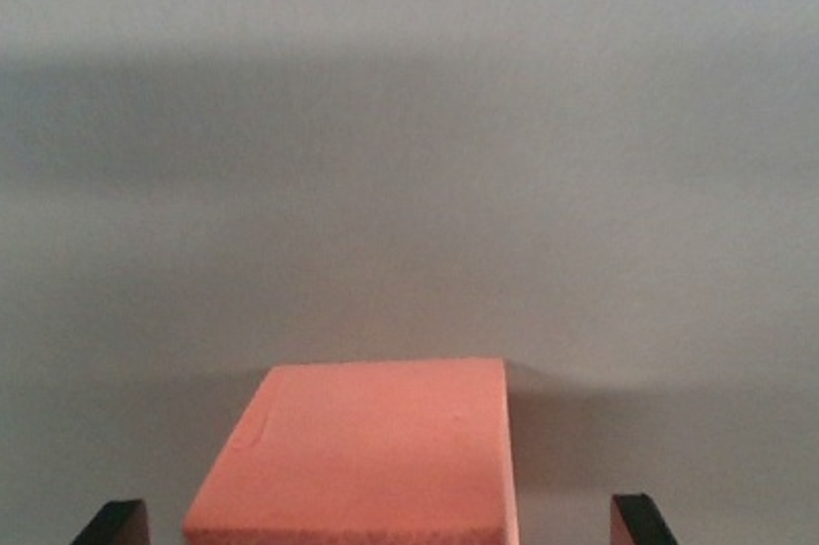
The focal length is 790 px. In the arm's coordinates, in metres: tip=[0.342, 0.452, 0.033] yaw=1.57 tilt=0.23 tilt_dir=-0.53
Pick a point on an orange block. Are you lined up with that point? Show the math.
Orange block: at (351, 531)
Going straight down, the gripper lands at: (383, 507)
Offset right in the image ≈ 0.000 m
Offset up in the image ≈ 0.018 m (as if seen from straight overhead; perspective puts the point's pixel below the landing spot)
Image right, in the arm's axes = (cos(yaw), sin(yaw)) = (cos(1.57), sin(1.57)) = (0.001, 1.000)
Image up, in the arm's axes = (-sin(yaw), cos(yaw)) = (-1.000, 0.001)
Move = offset right * image right + offset up * image up = 0.000 * (0.001, 1.000) + 0.018 * (-1.000, 0.001) = (-0.018, 0.000) m
Target = tip + move = (0.342, 0.452) + (-0.018, 0.000) = (0.324, 0.452) m
Distance to move = sqrt((-0.018)^2 + 0.000^2) = 0.018 m
Lined up (within 0.02 m)? 0.018 < 0.02, so yes
